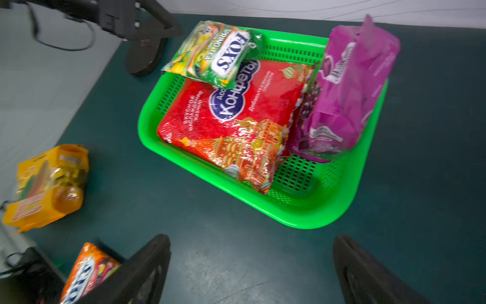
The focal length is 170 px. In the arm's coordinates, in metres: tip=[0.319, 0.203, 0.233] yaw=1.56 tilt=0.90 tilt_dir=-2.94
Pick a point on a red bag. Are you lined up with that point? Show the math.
Red bag: at (230, 126)
Where the gripper would land if lowered vertically: (281, 234)
Error right in the image ≈ -0.064 m
Error up in the image ≈ 0.155 m
Image right, in the arm's axes = (cos(yaw), sin(yaw)) = (cos(1.56), sin(1.56)) = (0.011, 1.000)
Image up, in the arm's axes = (-sin(yaw), cos(yaw)) = (-1.000, 0.011)
Move = error right × image right + error up × image up = -0.064 × (0.011, 1.000) + 0.155 × (-1.000, 0.011) = (-0.156, -0.062) m
Target = tip + move = (0.319, 0.203) + (-0.156, -0.062) = (0.163, 0.141) m
Distance to move = √((-0.156)² + (-0.062)²) = 0.168 m
Lined up (within 0.02 m)? 0.168 ≥ 0.02, so no
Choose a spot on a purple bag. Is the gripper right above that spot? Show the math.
Purple bag: at (362, 49)
Where the gripper would land if lowered vertically: (281, 234)
Error right in the image ≈ 0.111 m
Error up in the image ≈ 0.171 m
Image right, in the arm's axes = (cos(yaw), sin(yaw)) = (cos(1.56), sin(1.56)) = (0.011, 1.000)
Image up, in the arm's axes = (-sin(yaw), cos(yaw)) = (-1.000, 0.011)
Move = error right × image right + error up × image up = 0.111 × (0.011, 1.000) + 0.171 × (-1.000, 0.011) = (-0.170, 0.113) m
Target = tip + move = (0.319, 0.203) + (-0.170, 0.113) = (0.149, 0.316) m
Distance to move = √((-0.170)² + 0.113²) = 0.204 m
Lined up (within 0.02 m)? 0.204 ≥ 0.02, so no
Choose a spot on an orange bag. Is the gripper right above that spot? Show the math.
Orange bag: at (95, 266)
Where the gripper would land if lowered vertically: (281, 234)
Error right in the image ≈ -0.359 m
Error up in the image ≈ -0.057 m
Image right, in the arm's axes = (cos(yaw), sin(yaw)) = (cos(1.56), sin(1.56)) = (0.011, 1.000)
Image up, in the arm's axes = (-sin(yaw), cos(yaw)) = (-1.000, 0.011)
Move = error right × image right + error up × image up = -0.359 × (0.011, 1.000) + (-0.057) × (-1.000, 0.011) = (0.053, -0.360) m
Target = tip + move = (0.319, 0.203) + (0.053, -0.360) = (0.372, -0.157) m
Distance to move = √(0.053² + (-0.360)²) = 0.364 m
Lined up (within 0.02 m)? 0.364 ≥ 0.02, so no
